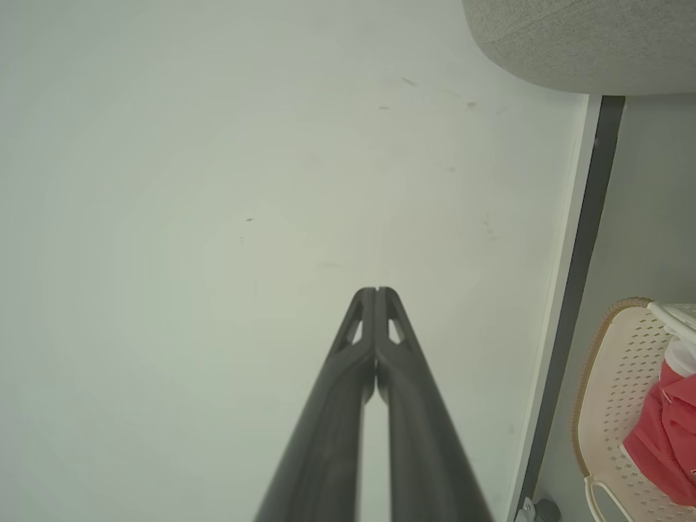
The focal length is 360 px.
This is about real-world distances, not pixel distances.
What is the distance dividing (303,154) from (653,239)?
0.532 meters

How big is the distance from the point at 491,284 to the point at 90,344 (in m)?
0.727

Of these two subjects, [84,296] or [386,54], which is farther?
[84,296]

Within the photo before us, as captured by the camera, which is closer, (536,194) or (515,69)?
(515,69)

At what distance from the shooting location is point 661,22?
0.150m

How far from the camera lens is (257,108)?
1.711 feet

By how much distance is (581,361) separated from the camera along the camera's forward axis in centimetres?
61.7

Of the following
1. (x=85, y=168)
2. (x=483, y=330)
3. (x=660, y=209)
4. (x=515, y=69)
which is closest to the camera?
(x=515, y=69)

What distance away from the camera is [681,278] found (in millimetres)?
411

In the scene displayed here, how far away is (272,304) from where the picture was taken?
631mm

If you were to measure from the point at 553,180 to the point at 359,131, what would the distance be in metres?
0.323

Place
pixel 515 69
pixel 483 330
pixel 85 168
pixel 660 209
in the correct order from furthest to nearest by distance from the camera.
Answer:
pixel 483 330 > pixel 85 168 > pixel 660 209 > pixel 515 69

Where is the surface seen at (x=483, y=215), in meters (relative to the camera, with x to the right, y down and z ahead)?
(0.226, -0.077, 0.568)

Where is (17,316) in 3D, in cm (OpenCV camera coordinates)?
(-56.1, 9.5, 62.6)

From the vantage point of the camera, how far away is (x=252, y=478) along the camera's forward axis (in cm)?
79.0

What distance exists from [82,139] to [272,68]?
0.288 meters

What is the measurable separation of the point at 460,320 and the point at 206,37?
58.5 cm

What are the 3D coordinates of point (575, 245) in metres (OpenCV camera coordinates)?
(0.400, -0.030, 0.576)

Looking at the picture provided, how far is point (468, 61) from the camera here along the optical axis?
49.1cm

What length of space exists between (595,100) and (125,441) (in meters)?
1.066

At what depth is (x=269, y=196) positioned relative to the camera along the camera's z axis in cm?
56.6

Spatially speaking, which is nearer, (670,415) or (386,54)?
(670,415)

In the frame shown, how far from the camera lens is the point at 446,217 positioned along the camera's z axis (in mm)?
571
